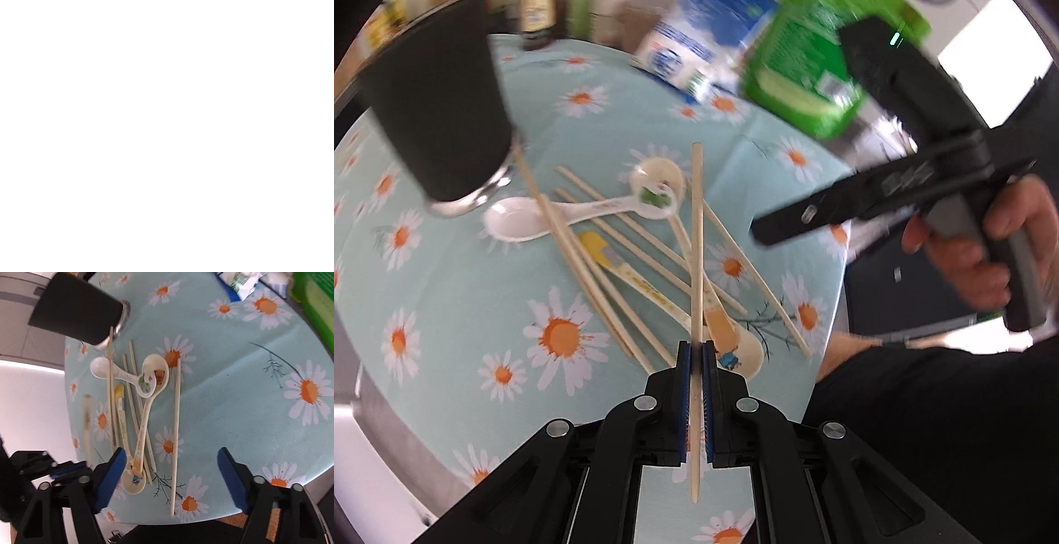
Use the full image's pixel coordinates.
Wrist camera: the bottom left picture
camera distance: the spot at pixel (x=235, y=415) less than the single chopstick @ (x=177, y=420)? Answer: Yes.
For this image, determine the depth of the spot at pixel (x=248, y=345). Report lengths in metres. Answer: 0.127 m.
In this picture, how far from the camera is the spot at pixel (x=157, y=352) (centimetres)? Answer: 18.6 cm.
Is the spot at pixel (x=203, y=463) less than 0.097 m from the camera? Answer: No.
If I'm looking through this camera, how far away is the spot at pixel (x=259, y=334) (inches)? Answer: 4.7 in.
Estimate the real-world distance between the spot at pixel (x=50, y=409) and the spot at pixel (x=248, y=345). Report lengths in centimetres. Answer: 166.7 cm.
